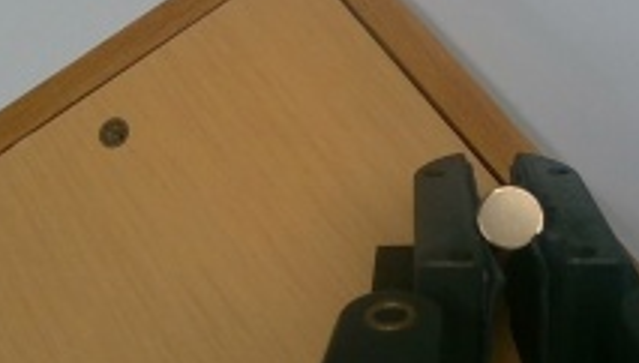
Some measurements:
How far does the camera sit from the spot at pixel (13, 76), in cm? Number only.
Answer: 19
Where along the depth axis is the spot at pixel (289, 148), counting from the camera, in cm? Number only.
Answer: 12
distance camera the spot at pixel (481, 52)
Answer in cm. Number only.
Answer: 16
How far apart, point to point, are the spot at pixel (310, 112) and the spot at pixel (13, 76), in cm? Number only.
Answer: 10
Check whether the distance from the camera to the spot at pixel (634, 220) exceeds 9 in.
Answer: No
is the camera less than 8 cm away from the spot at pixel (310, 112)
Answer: No
